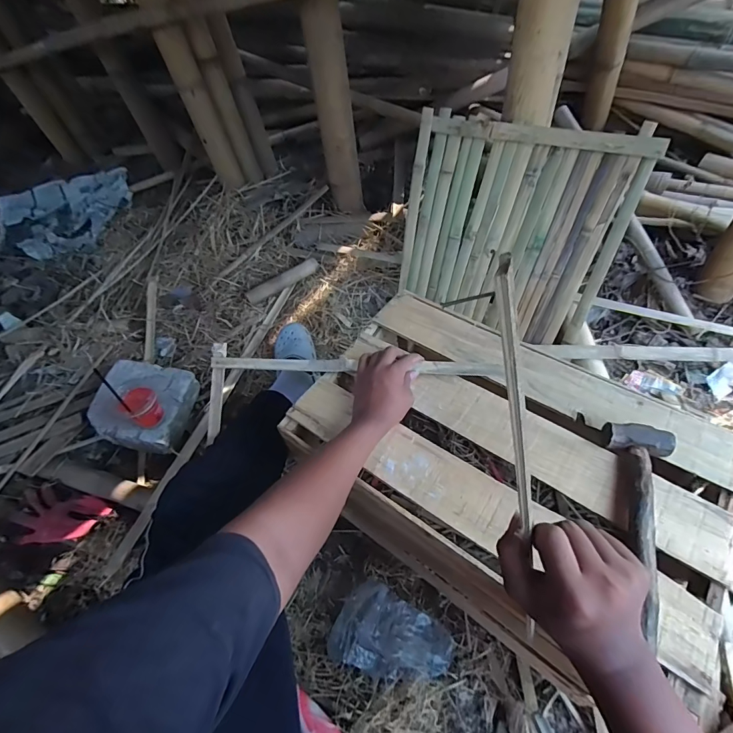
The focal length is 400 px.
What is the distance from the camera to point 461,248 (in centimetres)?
99.9

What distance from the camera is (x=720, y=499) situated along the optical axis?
1.708 ft

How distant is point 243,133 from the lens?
1369 mm

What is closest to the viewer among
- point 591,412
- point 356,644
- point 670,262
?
point 591,412

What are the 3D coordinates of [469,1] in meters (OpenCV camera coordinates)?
(0.366, -1.290, 1.415)

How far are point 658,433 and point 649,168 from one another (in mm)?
537

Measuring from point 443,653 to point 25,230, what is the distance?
6.345 feet

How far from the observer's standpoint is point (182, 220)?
141.2 cm

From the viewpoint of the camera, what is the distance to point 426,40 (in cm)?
137.0

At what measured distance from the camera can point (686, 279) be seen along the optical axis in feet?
3.595

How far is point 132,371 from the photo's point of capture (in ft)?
3.133

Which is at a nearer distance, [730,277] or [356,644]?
[356,644]

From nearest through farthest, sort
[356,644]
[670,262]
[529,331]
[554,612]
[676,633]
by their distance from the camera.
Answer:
[554,612] → [676,633] → [356,644] → [529,331] → [670,262]

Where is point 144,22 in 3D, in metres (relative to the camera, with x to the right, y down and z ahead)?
(-0.595, -0.923, 1.073)

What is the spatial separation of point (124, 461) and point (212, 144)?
1020 millimetres

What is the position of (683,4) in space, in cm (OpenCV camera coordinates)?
(80.0, -91.4, 100.9)

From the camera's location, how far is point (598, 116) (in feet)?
4.328

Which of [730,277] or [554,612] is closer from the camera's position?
[554,612]

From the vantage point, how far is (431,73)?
4.626ft

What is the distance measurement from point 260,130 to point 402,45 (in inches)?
23.27

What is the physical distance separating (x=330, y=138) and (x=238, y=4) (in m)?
0.393

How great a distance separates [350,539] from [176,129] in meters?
1.678
